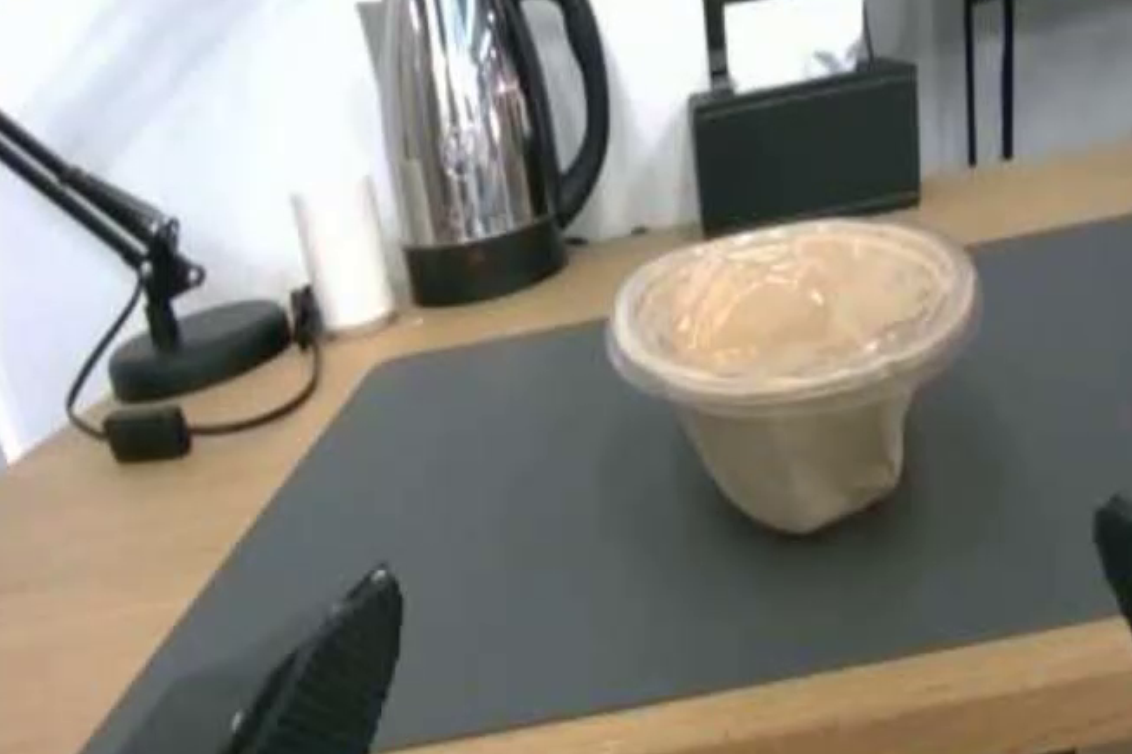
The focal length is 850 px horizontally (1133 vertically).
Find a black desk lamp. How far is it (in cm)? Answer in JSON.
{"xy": [184, 354], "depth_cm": 67.3}
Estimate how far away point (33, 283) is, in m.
0.904
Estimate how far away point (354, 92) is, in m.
0.838
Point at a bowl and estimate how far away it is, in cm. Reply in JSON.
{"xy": [791, 389], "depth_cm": 27.1}
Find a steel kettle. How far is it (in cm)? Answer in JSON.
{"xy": [484, 198], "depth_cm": 72.2}
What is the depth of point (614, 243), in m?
0.842
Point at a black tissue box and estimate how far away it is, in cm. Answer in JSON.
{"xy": [820, 146], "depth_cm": 73.4}
